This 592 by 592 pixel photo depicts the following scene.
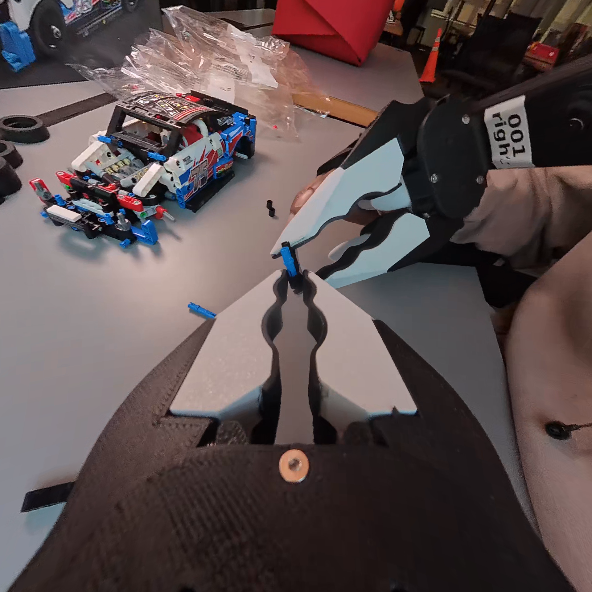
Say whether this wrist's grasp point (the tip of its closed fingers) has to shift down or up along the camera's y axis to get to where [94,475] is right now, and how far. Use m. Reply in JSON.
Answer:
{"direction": "down", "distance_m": 0.052}

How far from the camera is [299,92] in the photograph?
0.44 m

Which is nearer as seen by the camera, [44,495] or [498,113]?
[44,495]

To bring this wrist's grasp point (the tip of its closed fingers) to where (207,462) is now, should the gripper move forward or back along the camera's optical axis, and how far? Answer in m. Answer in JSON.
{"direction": "back", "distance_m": 0.102}

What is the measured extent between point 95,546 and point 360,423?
0.179ft

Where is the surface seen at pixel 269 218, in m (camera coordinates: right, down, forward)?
(-0.032, -0.093, 0.298)

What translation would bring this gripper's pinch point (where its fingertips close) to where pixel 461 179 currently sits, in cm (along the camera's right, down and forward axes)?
(11.2, -6.4, 1.5)

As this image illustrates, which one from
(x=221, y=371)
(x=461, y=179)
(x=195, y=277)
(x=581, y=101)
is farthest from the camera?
(x=195, y=277)

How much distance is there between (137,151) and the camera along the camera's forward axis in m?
0.26

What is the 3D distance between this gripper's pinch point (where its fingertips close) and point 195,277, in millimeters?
118

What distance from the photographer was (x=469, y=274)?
0.30 metres

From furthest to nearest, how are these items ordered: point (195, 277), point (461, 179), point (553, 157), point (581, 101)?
point (195, 277) > point (461, 179) > point (553, 157) > point (581, 101)

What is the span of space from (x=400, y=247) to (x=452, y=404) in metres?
0.12

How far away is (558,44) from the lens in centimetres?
350.9

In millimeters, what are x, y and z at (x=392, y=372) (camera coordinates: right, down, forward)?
(29, 23, 75)

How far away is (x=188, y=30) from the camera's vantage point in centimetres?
41.3

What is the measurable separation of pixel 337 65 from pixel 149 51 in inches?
24.35

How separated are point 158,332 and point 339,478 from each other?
18.1cm

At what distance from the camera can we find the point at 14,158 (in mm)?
264

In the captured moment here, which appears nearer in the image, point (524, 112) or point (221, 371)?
point (221, 371)

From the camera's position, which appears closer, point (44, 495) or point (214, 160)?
point (44, 495)

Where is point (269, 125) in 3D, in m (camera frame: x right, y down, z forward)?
(-0.046, -0.290, 0.423)

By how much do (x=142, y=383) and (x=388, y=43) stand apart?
3.29m

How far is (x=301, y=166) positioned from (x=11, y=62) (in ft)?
1.42

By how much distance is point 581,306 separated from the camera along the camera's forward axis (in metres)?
0.20

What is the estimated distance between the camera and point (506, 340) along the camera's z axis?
25.3 centimetres

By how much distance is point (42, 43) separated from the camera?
36.4 cm
